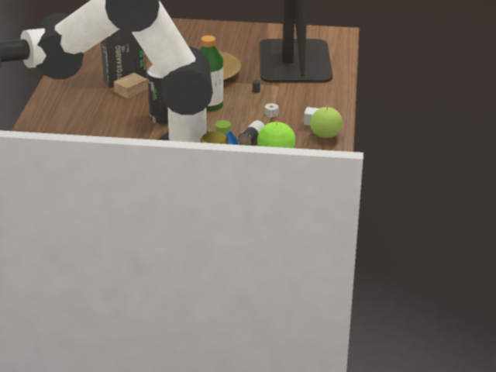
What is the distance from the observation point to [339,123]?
7.319 feet

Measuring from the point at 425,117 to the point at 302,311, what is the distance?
197.7 cm

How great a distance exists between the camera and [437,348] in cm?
274.4

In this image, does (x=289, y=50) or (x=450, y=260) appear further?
(x=450, y=260)

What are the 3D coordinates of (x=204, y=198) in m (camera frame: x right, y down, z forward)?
(-0.075, 0.020, 1.804)

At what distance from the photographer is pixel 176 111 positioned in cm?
206.7

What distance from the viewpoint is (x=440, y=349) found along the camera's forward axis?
274.1 centimetres

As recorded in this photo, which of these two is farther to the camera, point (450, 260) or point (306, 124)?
point (450, 260)

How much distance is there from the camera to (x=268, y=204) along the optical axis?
1.798m

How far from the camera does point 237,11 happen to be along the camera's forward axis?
4524 millimetres

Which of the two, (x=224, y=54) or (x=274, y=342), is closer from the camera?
(x=274, y=342)

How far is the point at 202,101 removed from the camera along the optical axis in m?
2.059

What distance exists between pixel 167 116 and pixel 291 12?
41.5 cm

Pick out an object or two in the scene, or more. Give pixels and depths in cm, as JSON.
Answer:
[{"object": "gear", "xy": [271, 110], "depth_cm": 232.1}, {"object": "block", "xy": [131, 85], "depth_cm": 239.3}]

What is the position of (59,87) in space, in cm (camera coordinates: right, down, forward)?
(-43.5, -22.6, 244.0)

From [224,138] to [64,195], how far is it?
0.332 m

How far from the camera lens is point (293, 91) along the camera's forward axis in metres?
2.432

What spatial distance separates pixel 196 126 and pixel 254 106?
290mm
